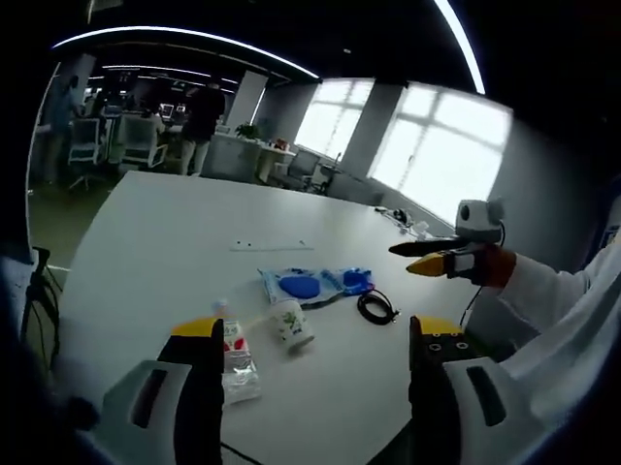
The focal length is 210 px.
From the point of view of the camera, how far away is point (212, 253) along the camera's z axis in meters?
0.47

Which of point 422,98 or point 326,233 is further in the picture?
point 422,98

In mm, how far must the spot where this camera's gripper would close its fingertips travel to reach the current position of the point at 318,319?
332

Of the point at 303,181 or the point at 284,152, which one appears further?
the point at 284,152

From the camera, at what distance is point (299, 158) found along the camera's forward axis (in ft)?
10.63

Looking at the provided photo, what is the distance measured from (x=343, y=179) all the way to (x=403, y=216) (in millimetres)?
728

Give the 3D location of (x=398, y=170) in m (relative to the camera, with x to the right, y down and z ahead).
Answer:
(1.152, -0.854, 2.638)

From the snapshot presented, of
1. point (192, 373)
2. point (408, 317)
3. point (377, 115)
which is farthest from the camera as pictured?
point (377, 115)

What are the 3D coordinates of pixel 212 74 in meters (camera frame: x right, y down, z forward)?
(-2.882, -4.314, 3.829)

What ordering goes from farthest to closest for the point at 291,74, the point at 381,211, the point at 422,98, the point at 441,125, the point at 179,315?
the point at 291,74 → the point at 422,98 → the point at 441,125 → the point at 381,211 → the point at 179,315

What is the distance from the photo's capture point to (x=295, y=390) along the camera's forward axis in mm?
252

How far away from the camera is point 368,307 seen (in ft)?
1.70

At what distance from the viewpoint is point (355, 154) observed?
10.356ft

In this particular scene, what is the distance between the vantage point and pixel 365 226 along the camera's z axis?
1192 mm

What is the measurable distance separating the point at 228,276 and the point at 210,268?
0.05m

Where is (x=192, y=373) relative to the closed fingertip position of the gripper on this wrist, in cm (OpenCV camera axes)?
(-4.5, 0.5, -7.1)

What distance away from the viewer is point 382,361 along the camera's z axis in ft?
1.17

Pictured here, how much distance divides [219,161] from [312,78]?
13.547 feet

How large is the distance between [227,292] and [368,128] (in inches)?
129.88

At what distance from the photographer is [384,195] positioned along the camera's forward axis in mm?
2763

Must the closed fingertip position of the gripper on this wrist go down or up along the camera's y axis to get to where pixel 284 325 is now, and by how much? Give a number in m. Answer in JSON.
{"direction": "down", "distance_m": 0.111}

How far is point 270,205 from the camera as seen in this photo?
0.91 meters

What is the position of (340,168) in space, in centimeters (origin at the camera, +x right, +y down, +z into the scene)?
(40.5, -108.0, 341.0)

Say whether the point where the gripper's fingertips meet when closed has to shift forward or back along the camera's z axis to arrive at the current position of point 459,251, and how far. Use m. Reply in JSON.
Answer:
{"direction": "forward", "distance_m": 0.099}

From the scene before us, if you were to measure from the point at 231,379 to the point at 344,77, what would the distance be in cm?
457.6

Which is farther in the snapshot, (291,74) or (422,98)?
(291,74)

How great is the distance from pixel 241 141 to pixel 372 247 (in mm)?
1338
